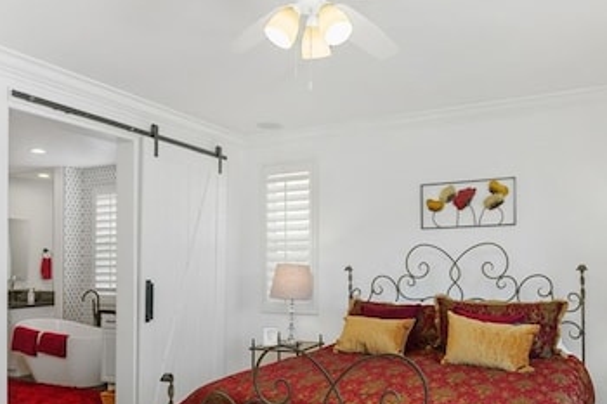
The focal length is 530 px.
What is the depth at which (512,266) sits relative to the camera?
425cm

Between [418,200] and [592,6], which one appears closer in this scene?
[592,6]

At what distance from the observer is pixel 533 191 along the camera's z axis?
4.24 meters

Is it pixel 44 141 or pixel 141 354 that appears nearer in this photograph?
pixel 141 354

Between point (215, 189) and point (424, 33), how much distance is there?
2895mm

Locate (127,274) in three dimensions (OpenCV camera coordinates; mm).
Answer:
(-1455, 621, 4475)

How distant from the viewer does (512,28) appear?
3029 mm

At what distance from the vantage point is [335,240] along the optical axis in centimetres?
505

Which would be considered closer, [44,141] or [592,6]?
[592,6]

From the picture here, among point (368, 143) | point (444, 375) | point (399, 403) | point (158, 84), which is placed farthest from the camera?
point (368, 143)

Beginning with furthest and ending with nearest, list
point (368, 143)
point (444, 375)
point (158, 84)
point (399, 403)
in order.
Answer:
1. point (368, 143)
2. point (158, 84)
3. point (444, 375)
4. point (399, 403)

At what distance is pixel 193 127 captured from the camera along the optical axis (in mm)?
5126

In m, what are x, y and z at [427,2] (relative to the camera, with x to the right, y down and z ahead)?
(0.65, -1.02, 2.76)

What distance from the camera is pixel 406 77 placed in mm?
3851

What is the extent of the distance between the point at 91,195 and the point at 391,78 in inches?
199

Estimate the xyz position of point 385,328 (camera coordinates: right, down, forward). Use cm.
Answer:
(59, 90, 362)

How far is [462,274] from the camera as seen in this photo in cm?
443

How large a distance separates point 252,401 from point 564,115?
332 cm

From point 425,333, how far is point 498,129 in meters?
1.87

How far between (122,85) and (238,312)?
253 centimetres

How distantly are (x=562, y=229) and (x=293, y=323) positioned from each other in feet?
8.39

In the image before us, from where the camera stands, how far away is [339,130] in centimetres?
512

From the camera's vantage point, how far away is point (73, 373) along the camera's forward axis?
5867 millimetres
